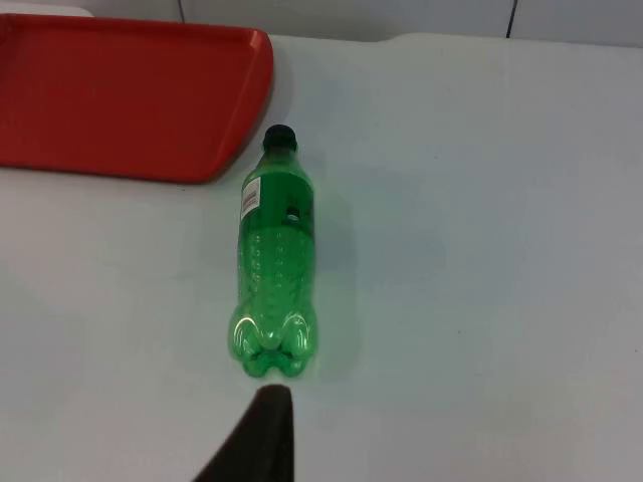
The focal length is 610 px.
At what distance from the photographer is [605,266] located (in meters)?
0.500

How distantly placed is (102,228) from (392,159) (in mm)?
273

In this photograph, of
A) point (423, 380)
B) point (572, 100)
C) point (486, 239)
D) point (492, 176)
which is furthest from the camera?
point (572, 100)

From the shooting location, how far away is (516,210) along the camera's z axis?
0.543 meters

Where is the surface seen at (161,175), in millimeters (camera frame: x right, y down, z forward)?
(-147, -77, 568)

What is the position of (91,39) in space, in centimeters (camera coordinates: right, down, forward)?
(-26.6, -25.6, 72.2)

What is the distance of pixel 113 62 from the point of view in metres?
0.691

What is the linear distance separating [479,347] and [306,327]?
13.3 centimetres

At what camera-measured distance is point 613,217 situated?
53.5 cm

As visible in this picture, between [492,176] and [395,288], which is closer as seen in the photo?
[395,288]

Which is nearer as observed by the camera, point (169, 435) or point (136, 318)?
point (169, 435)

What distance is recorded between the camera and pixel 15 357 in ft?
1.488

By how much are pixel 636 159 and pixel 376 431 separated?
375mm

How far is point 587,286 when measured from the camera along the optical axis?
0.488m

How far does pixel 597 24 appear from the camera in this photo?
0.693 m

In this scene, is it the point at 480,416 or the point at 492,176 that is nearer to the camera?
the point at 480,416

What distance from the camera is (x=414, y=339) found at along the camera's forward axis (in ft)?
1.504

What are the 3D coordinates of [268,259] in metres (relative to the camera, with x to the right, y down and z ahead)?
(-0.037, 0.001, 0.436)

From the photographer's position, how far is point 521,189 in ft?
1.835

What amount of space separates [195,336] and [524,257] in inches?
10.77

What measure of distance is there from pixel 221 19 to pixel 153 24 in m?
0.086

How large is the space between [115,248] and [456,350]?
0.292 m

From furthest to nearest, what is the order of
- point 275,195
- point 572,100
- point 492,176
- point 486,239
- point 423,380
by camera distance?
point 572,100 > point 492,176 > point 486,239 > point 275,195 > point 423,380
